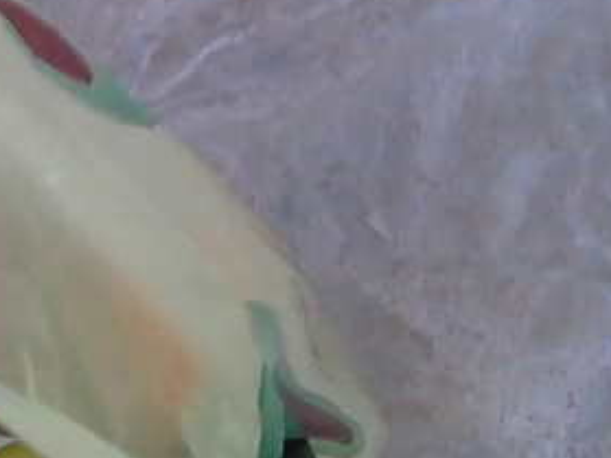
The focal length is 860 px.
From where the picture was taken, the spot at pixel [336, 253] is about 37.1 centimeters away.
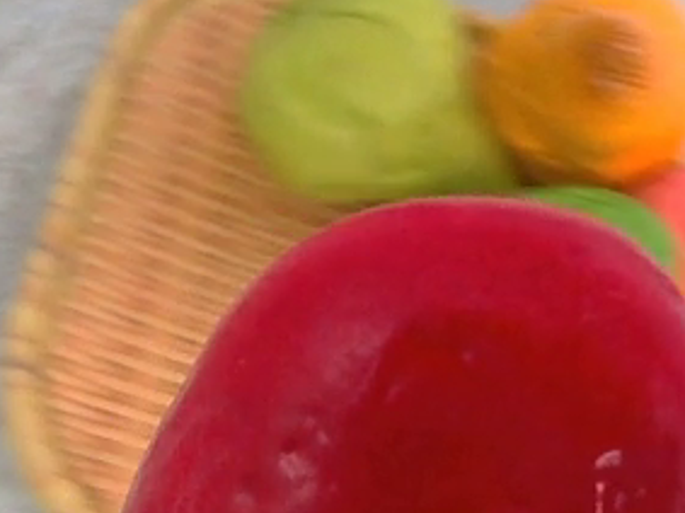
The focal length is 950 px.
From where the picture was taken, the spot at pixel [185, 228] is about 26.9 centimeters away.
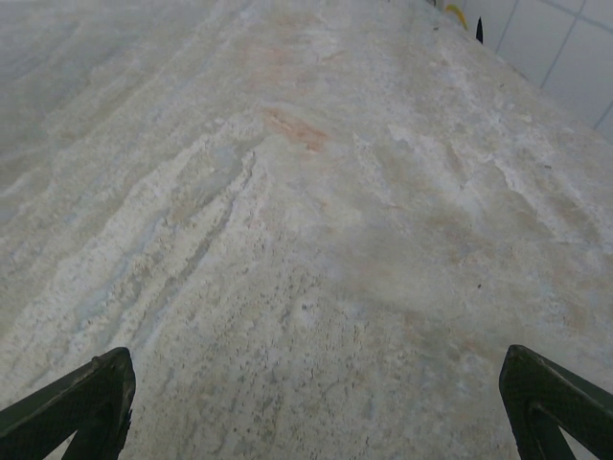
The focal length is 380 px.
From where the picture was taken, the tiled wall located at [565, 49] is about 31.7 centimeters away.
